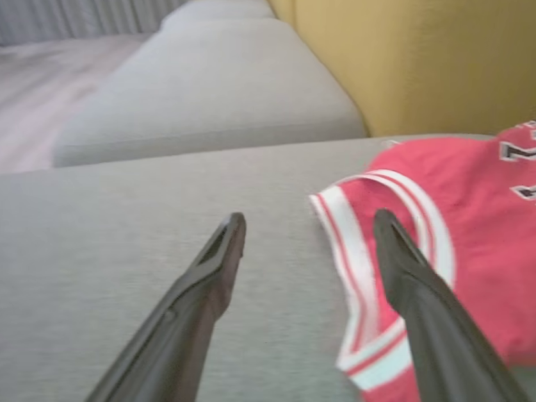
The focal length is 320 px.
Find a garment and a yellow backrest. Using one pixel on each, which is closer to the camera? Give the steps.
Garment: pixel (522, 249), depth ≈ 17.1 cm
Yellow backrest: pixel (438, 37), depth ≈ 45.0 cm
Compare the depths: 17.1 < 45.0
Closer: garment
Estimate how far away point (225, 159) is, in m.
0.364
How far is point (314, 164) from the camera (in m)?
0.347
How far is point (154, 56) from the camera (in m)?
0.824
